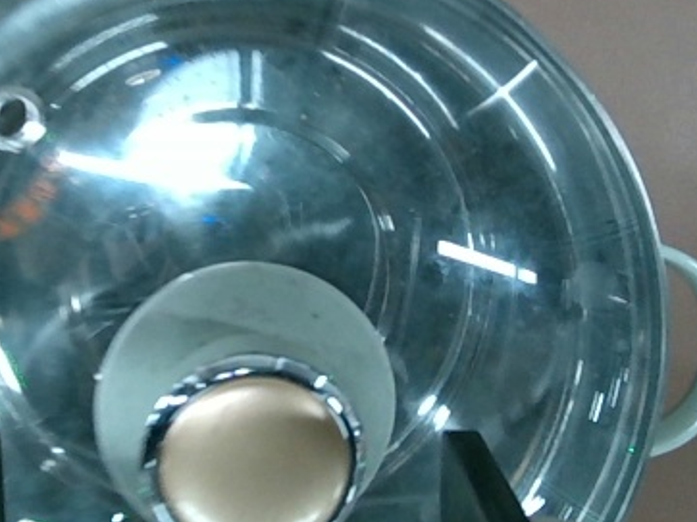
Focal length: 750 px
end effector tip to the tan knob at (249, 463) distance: 0.7 in
